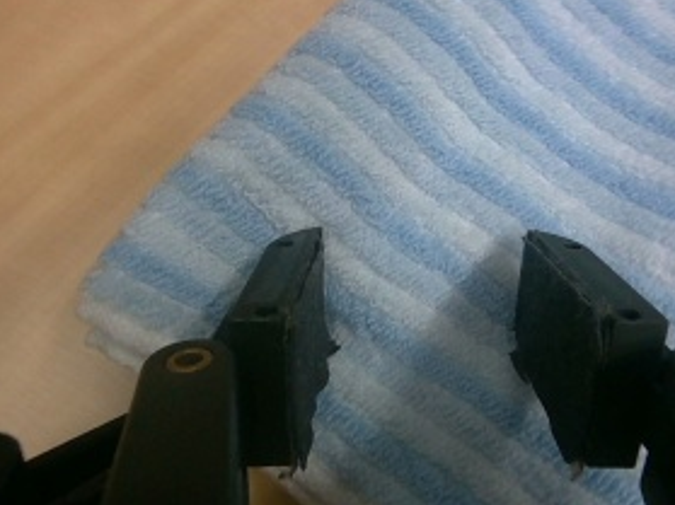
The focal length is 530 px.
[request] Could you estimate how far point (383,286) is from the camera?
[reply] 4.1 inches
[request] How distant is point (397,259) from point (477,271)?
[reply] 0.7 inches
[request] Any idea how far point (192,274) is from point (383,286)?
[reply] 1.4 inches
